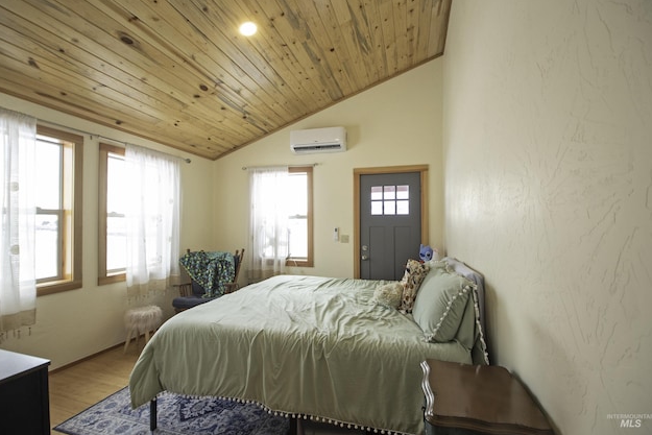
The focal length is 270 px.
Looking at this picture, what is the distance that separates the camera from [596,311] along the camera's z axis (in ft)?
2.21

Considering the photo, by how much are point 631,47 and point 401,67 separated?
3.36 meters

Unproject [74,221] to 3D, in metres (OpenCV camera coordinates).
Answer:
(-2.40, 0.04, 2.60)

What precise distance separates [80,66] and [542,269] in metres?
3.14

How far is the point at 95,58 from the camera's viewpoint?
2.04 meters

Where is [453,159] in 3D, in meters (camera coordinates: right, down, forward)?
(1.23, -0.56, 2.65)

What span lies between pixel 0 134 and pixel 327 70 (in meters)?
2.87

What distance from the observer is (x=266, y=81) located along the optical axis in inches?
116

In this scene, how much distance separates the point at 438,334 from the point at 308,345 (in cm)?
70

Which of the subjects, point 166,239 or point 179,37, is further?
point 166,239

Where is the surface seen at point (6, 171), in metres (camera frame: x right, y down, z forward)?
(-2.45, -0.35, 2.08)

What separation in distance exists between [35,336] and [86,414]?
0.94m

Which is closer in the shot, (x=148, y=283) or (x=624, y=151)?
(x=624, y=151)

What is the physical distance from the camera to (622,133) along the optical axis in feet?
1.90

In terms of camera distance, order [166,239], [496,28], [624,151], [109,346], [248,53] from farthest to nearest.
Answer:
[166,239] → [109,346] → [248,53] → [496,28] → [624,151]

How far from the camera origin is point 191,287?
11.5 feet

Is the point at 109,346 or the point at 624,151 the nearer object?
the point at 624,151

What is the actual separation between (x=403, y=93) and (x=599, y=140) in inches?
131

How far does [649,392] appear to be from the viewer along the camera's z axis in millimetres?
517

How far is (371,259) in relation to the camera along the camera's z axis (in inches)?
146

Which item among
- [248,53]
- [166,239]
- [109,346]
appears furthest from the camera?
[166,239]

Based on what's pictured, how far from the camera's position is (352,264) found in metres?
3.77

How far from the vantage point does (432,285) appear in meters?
1.76
